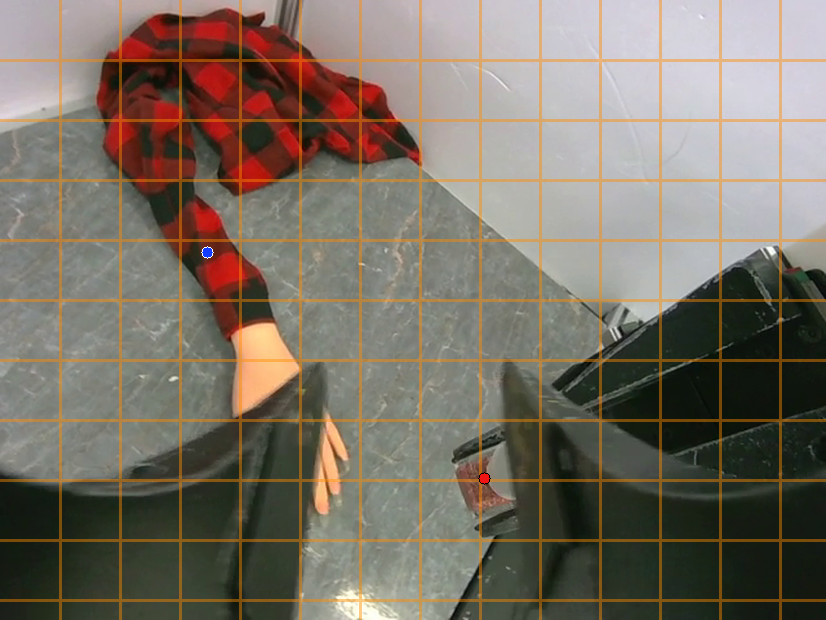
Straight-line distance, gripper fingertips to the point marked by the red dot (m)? Looks like 0.050 metres.
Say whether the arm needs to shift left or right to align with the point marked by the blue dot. The answer is left.
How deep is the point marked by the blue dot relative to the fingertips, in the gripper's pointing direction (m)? Roughly 0.301 metres ahead of the tips.
